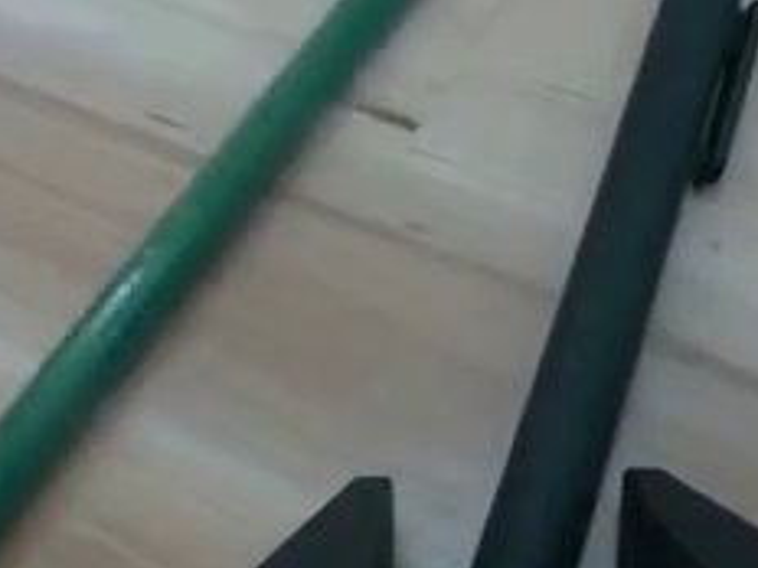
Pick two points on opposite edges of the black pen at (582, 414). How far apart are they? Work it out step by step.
Actual span ≈ 1.0 cm
Edge pixels: (527, 396), (620, 426)
Span in the image = sqrt((620 - 527)^2 + (426 - 396)^2) = 98 px
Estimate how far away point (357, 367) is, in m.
0.125
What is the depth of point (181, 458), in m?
0.121
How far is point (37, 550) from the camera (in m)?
0.117
